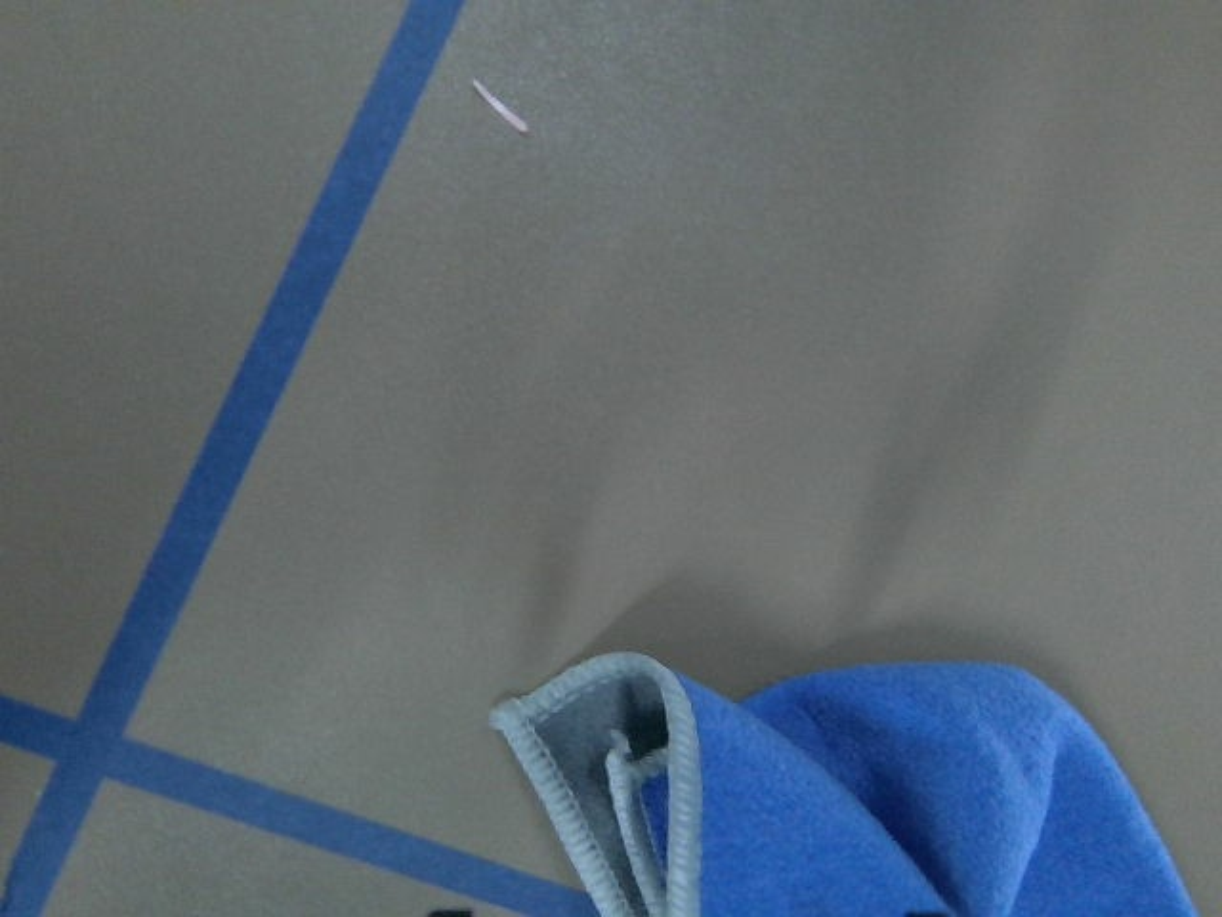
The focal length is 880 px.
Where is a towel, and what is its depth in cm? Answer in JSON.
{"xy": [923, 788], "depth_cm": 20.8}
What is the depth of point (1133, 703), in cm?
24.4
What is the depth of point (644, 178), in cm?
20.2
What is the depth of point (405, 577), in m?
0.202
